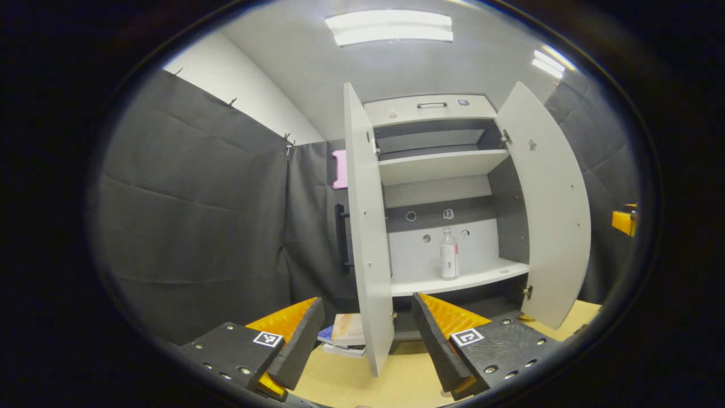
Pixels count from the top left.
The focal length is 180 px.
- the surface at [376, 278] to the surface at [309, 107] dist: 257 cm.
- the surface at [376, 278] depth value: 32 cm.
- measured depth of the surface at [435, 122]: 56 cm.
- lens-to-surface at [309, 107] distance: 208 cm.
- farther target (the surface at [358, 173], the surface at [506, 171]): The surface at [506, 171].
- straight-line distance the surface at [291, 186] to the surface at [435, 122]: 99 cm.
